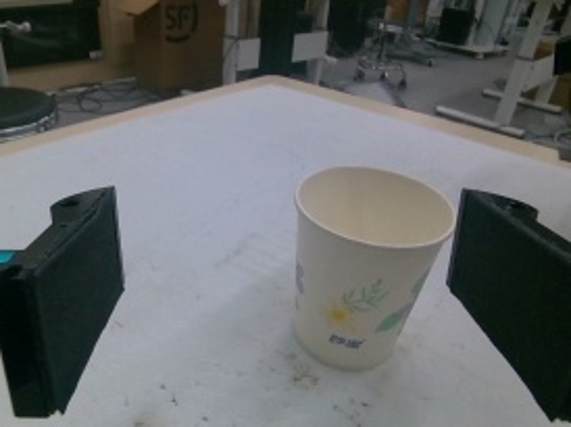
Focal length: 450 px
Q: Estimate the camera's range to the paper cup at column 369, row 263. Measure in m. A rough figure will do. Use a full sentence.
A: The distance between the lens and the paper cup at column 369, row 263 is 0.18 metres.
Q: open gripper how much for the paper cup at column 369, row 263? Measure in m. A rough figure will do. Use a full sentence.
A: Edge to edge, the paper cup at column 369, row 263 spans 0.06 metres.
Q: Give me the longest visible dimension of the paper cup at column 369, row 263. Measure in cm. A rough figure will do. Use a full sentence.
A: The overall length of the paper cup at column 369, row 263 works out to 10 centimetres.
